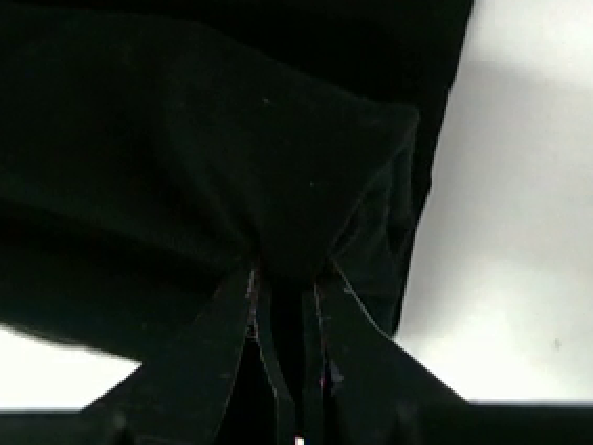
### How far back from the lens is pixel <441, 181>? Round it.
From the lens, pixel <441, 181> is about 26 cm away.

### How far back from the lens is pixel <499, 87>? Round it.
From the lens, pixel <499, 87> is about 24 cm away.

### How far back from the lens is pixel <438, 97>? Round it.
From the lens, pixel <438, 97> is about 23 cm away.

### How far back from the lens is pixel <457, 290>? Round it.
From the lens, pixel <457, 290> is about 27 cm away.

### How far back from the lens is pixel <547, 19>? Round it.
From the lens, pixel <547, 19> is about 22 cm away.

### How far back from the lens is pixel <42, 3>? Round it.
From the lens, pixel <42, 3> is about 24 cm away.

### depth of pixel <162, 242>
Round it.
The distance between the lens and pixel <162, 242> is 17 cm.

